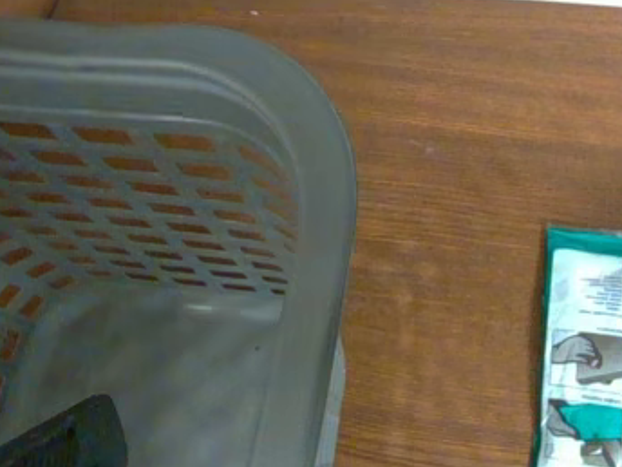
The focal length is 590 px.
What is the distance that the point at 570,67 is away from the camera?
0.486 m

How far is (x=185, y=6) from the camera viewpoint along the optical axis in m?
0.601

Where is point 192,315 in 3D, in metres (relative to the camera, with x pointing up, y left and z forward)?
(-0.063, 0.089, 0.479)

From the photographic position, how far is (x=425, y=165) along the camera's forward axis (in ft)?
1.588

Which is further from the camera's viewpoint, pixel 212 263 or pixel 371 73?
pixel 371 73

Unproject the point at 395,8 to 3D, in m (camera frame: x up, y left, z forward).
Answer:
(0.214, -0.080, 0.548)

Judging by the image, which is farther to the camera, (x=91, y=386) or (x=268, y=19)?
(x=268, y=19)

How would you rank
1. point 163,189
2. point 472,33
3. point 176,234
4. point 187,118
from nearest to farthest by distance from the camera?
point 187,118 < point 163,189 < point 176,234 < point 472,33

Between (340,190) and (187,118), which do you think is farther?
(187,118)

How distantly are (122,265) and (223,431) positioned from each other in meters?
0.140

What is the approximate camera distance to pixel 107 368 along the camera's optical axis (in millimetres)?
479

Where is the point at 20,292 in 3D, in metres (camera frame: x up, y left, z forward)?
(-0.042, 0.205, 0.467)

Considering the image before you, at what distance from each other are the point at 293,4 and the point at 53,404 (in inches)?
15.77

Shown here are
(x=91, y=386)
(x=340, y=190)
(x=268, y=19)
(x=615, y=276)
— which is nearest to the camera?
(x=340, y=190)

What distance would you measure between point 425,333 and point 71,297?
0.915 feet

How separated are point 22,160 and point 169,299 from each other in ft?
0.690

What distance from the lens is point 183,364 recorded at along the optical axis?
1.531ft

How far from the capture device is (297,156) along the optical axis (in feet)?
0.571

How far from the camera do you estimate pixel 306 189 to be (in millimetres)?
170

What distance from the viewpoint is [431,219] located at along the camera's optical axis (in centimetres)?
46.6

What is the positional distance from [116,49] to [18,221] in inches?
9.08

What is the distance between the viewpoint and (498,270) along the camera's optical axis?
439 millimetres

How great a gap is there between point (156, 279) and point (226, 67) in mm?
307
